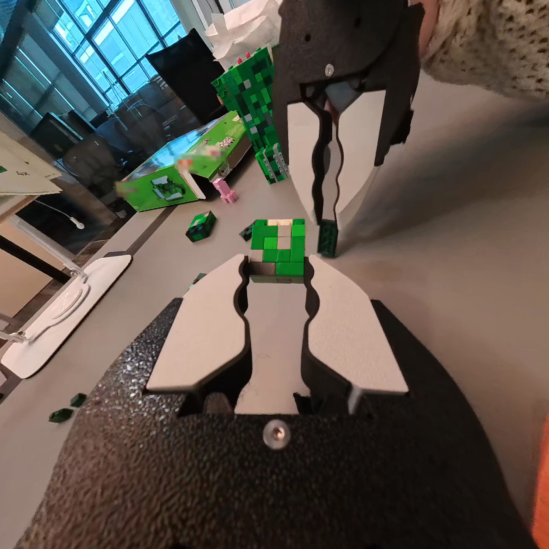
Prompt: Taking depth into account, what's the distance between the spot at x=216, y=68 and the spot at x=224, y=260? I need it in meters. Digits only.
Response: 1.60

Prompt: Work out how far the spot at x=49, y=283 is from the camera's viewpoint. I need it in meters. Digits only.
Response: 3.00

Prompt: Which is farther away in this picture, the spot at x=315, y=395 or the spot at x=51, y=272?
Response: spot at x=51, y=272

Prompt: How far away does the spot at x=224, y=260 sit from the point where this was shot? I need it in meters. Digits only.
Response: 0.29

Prompt: What's the camera's distance to the spot at x=155, y=274? I need it in meters. Digits only.
Response: 0.35

Prompt: i need the depth for the spot at x=120, y=6
I need it in meters. Digits only.
Response: 3.53

Prompt: How much distance separates the camera from the spot at x=216, y=68? I need it in meters. Digits only.
Response: 1.34

Prompt: How much distance lies between the spot at x=315, y=395 and the spot at x=51, y=272, point to point? I need it in meters. Digits only.
Response: 1.63

